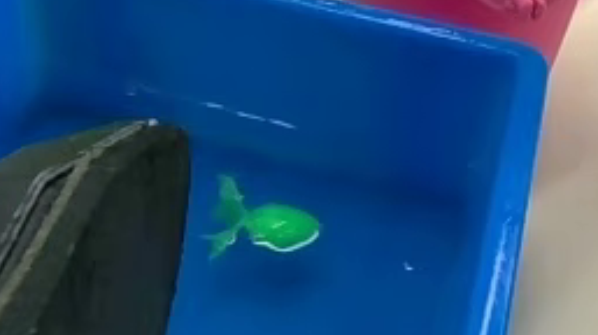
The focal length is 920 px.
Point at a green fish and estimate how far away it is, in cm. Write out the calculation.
Location: (282, 229)
Endpoints: (217, 216), (308, 216)
Size in the image = 308 − 217 = 91 px
Physical size ≈ 3.1 cm
Distance from the camera = focal length × physical size ÷ size in the image = 920 × 3.1 ÷ 91 = 31.3 cm
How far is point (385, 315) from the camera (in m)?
0.290
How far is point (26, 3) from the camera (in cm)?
30.8
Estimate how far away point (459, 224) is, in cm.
32.5
